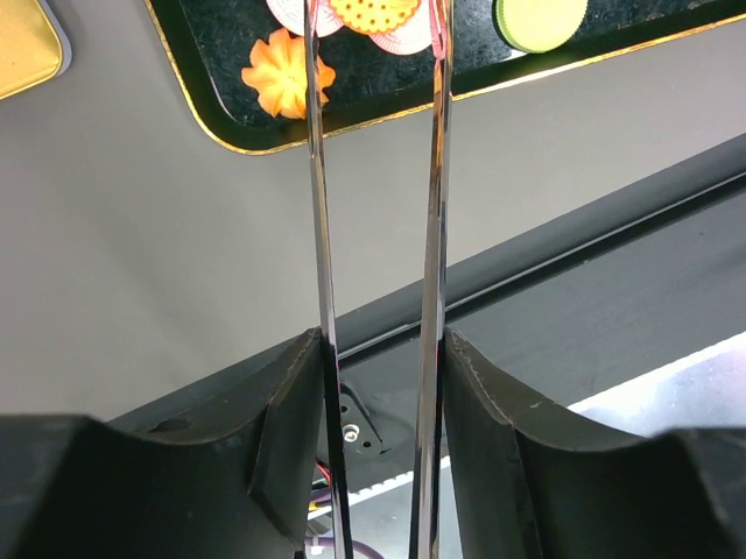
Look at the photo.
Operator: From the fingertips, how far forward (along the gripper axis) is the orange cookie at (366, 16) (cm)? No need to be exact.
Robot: 15 centimeters
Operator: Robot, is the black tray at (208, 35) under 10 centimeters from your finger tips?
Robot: no
